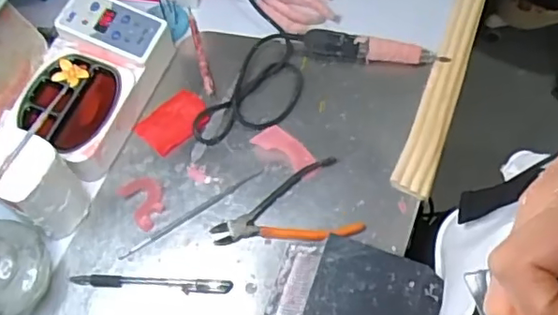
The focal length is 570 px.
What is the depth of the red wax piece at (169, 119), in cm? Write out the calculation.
Edges: (147, 143), (201, 99)
True span across the view ≈ 7.8 cm
Span in pixels = √((201 - 147)² + (143 - 99)²) = 70 px
Distance from the camera = focal length · true span / span in pixels = 570 · 7.8 / 70 = 63.5 cm
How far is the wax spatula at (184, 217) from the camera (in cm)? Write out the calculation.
Edges: (119, 259), (261, 170)
True span across the view ≈ 17.5 cm
Span in pixels = √((261 - 119)² + (259 - 170)²) = 168 px
Distance from the camera = focal length · true span / span in pixels = 570 · 17.5 / 168 = 59.4 cm
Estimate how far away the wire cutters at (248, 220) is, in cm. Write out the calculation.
Edges: (210, 232), (365, 226)
True span across the view ≈ 16.2 cm
Span in pixels = √((365 - 210)² + (232 - 226)²) = 155 px
Distance from the camera = focal length · true span / span in pixels = 570 · 16.2 / 155 = 59.6 cm
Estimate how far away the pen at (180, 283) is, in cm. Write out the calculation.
Edges: (69, 281), (232, 288)
True span across the view ≈ 16.2 cm
Span in pixels = √((232 - 69)² + (288 - 281)²) = 163 px
Distance from the camera = focal length · true span / span in pixels = 570 · 16.2 / 163 = 56.7 cm
